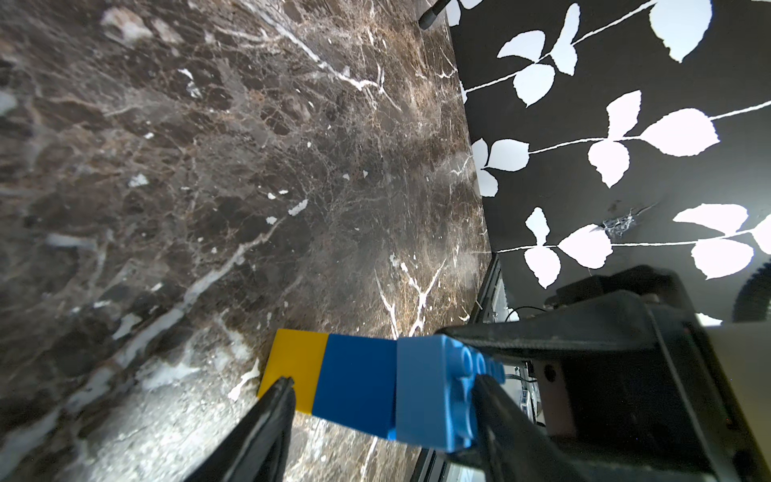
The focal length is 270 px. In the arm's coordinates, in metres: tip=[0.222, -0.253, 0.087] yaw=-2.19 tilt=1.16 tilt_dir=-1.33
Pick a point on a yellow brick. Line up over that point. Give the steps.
Yellow brick: pixel (295, 358)
Going straight down, the gripper lands at: (379, 386)
Gap right in the picture: about 0.005 m, ignoring height (the point only appears left of the landing spot because of the viewpoint)
Gap up in the picture: about 0.005 m
Picture right, in the arm's axes = (cos(yaw), sin(yaw)) = (cos(-2.19), sin(-2.19)) = (-0.580, -0.814)
Picture up, in the arm's axes = (-sin(yaw), cos(yaw)) = (0.814, -0.580)
Move = gap right * picture right + gap up * picture up = 0.005 * (-0.580, -0.814) + 0.005 * (0.814, -0.580) = (0.001, -0.007) m
Goal = tip + move = (0.222, -0.253) + (0.001, -0.007) = (0.223, -0.260) m
Distance to move = sqrt(0.001^2 + (-0.007)^2) = 0.007 m
Already lined up (within 0.02 m)? 0.007 < 0.02, so yes
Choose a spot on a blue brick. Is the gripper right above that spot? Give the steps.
Blue brick: pixel (354, 400)
Going straight down, the gripper lands at: (379, 386)
Gap right in the picture: about 0.004 m
Gap up in the picture: about -0.007 m
Picture right, in the arm's axes = (cos(yaw), sin(yaw)) = (cos(-2.19), sin(-2.19)) = (-0.580, -0.814)
Picture up, in the arm's axes = (-sin(yaw), cos(yaw)) = (0.814, -0.580)
Move = gap right * picture right + gap up * picture up = 0.004 * (-0.580, -0.814) + (-0.007) * (0.814, -0.580) = (-0.008, 0.001) m
Goal = tip + move = (0.222, -0.253) + (-0.008, 0.001) = (0.214, -0.252) m
Distance to move = sqrt((-0.008)^2 + 0.001^2) = 0.008 m
Lined up (within 0.02 m)? 0.008 < 0.02, so yes
